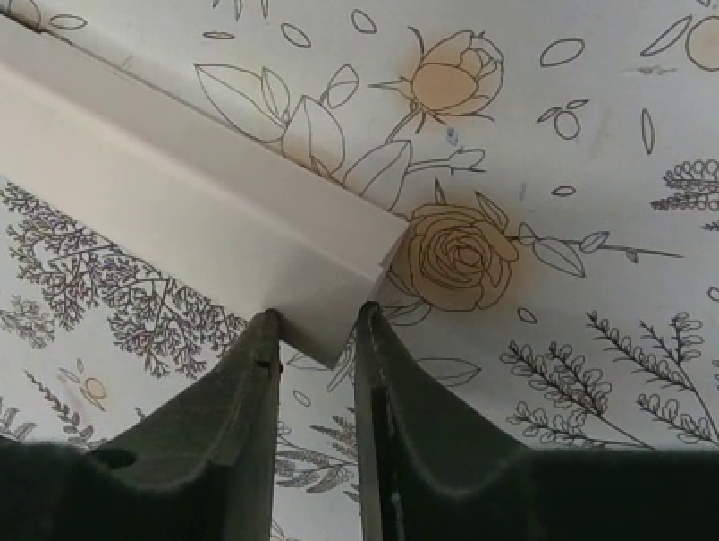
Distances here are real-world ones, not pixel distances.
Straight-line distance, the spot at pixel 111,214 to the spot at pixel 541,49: 94mm.
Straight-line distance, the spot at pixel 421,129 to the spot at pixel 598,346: 60mm.
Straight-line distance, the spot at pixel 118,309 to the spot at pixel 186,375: 27mm.
